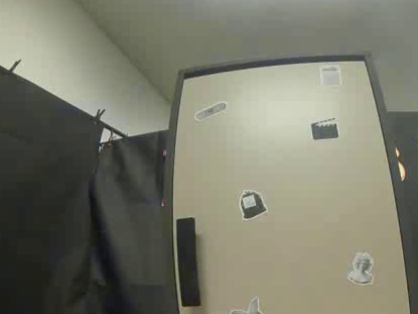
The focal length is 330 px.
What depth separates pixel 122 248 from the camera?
4.155 feet

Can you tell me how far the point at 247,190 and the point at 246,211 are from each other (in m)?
0.036

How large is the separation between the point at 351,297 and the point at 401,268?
0.084m

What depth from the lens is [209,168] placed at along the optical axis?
1.678 ft

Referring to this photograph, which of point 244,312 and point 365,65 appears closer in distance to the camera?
point 244,312

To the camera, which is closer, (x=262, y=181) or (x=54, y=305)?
(x=262, y=181)

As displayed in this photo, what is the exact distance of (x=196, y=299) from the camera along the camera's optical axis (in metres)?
0.413

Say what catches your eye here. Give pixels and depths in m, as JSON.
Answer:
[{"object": "tall cabinet", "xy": [293, 270], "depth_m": 0.400}, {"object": "dark handle", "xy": [189, 263], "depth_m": 0.440}]

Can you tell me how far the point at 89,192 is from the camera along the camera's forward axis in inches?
56.74

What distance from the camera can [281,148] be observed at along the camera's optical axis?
492 millimetres

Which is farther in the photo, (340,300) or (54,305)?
(54,305)

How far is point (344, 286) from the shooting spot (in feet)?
1.210

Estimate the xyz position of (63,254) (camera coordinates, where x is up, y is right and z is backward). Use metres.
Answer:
(-0.367, -0.610, -1.186)

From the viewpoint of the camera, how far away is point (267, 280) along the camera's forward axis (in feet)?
1.324

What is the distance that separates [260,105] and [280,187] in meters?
0.170

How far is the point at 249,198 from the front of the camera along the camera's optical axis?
18.42 inches

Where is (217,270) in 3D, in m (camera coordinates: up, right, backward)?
(-0.175, 0.008, -0.432)

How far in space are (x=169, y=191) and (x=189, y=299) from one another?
0.187 m
